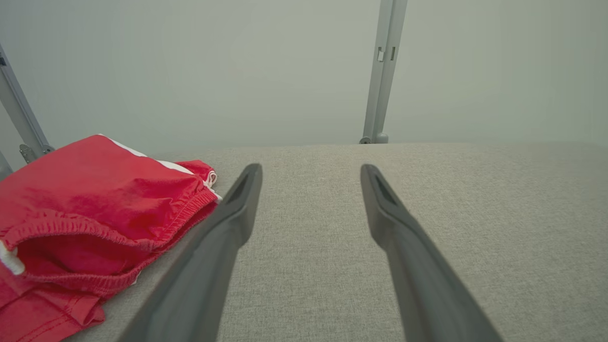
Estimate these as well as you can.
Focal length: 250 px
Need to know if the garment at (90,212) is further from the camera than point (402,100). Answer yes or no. no
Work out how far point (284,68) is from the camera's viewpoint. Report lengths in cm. roughly 66 centimeters
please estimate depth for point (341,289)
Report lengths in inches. roughly 9 inches
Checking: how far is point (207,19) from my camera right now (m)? roughly 0.58 meters
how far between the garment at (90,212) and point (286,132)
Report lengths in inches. roughly 23 inches
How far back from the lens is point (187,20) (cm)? roughly 58 centimeters
